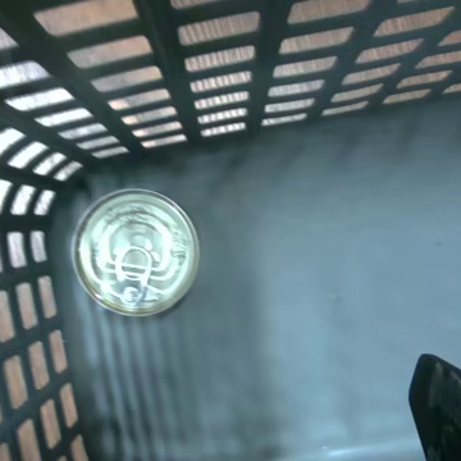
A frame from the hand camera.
how far is the silver metal tin can at (x=133, y=237) away from the gripper tips
Use centimeters. A rough figure will do. Answer: About 17 centimetres
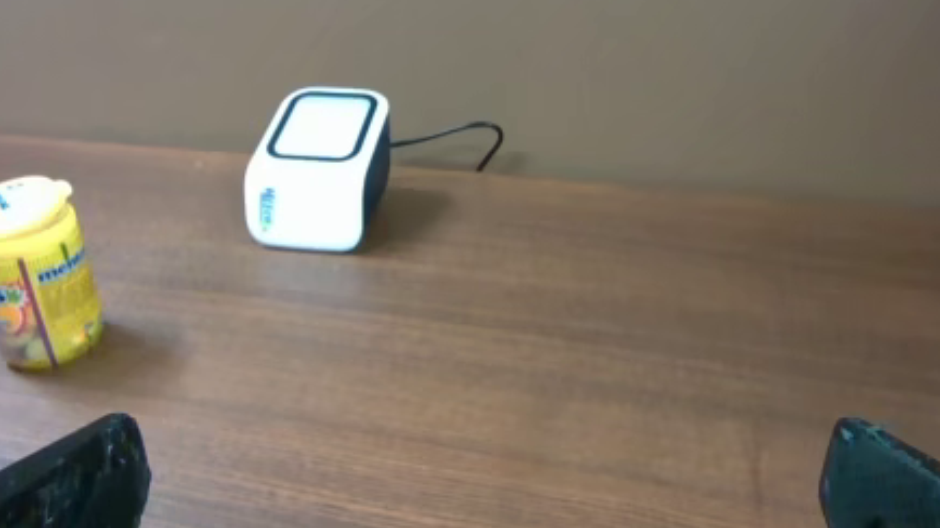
how far is the can at (x=18, y=234) away from the gripper tips
Use centimeters. A rough figure will do. Answer: About 36 centimetres
